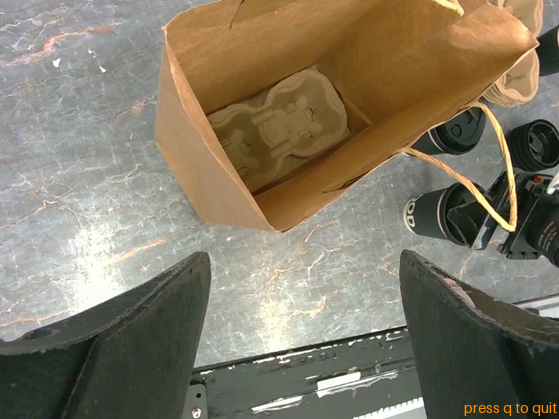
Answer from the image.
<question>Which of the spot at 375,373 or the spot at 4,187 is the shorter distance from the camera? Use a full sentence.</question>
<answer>Comparing how far the spot at 375,373 and the spot at 4,187 are from the camera, the nearer is the spot at 4,187.</answer>
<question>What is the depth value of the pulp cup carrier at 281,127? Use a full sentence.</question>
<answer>The pulp cup carrier at 281,127 sits 498 mm from the camera.</answer>
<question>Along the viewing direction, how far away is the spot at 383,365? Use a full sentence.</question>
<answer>In this image, the depth of the spot at 383,365 is roughly 571 mm.</answer>
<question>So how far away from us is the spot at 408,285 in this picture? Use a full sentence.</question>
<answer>In camera coordinates, the spot at 408,285 has a depth of 131 mm.</answer>
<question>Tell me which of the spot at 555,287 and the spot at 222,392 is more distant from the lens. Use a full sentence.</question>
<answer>Of the spot at 555,287 and the spot at 222,392, the one farther from the camera is the spot at 555,287.</answer>
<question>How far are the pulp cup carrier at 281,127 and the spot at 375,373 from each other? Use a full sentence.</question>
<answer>Taking depth into account, the pulp cup carrier at 281,127 and the spot at 375,373 are 391 mm apart.</answer>
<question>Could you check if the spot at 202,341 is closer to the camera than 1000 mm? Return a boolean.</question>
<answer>True</answer>
